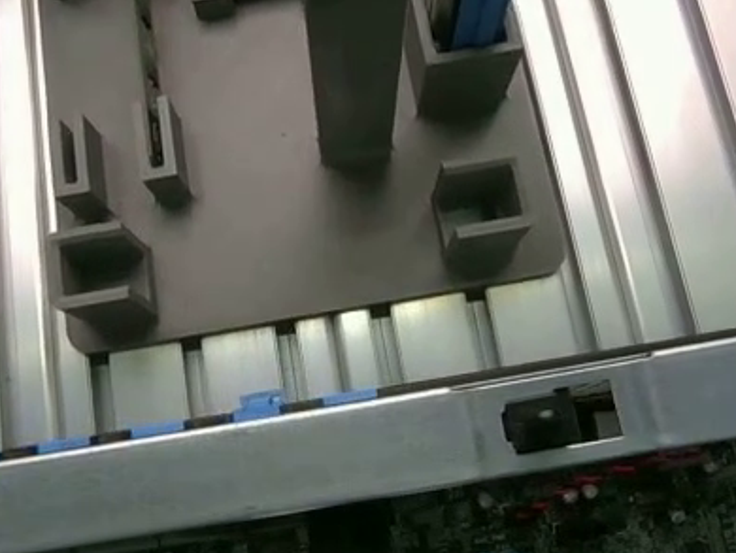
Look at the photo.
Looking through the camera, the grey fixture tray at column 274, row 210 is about 31.9 centimetres away.
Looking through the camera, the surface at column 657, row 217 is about 32.1 centimetres away.
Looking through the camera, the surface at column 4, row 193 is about 32.4 centimetres away.
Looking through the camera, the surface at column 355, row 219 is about 31.8 centimetres away.
